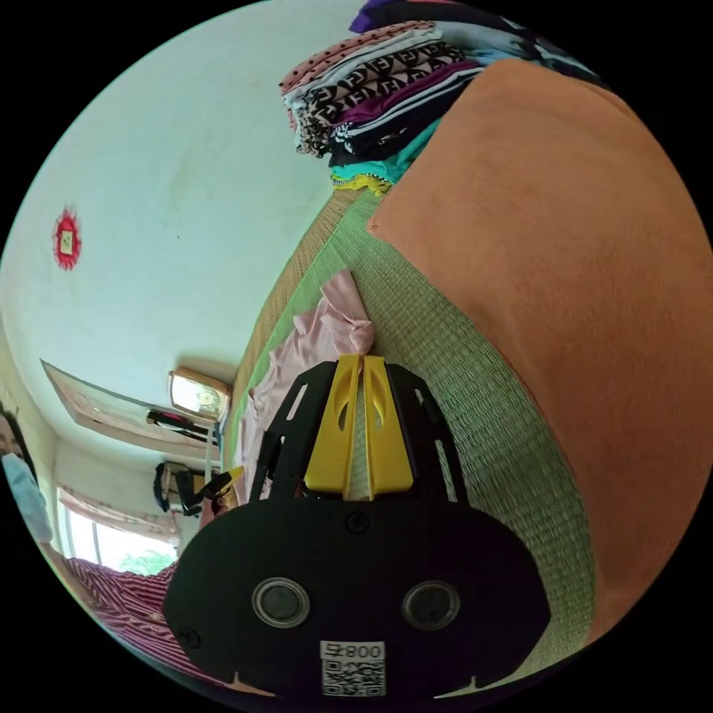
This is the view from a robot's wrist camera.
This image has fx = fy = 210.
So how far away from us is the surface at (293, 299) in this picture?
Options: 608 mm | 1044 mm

608 mm

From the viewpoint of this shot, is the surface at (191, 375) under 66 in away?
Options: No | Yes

Yes

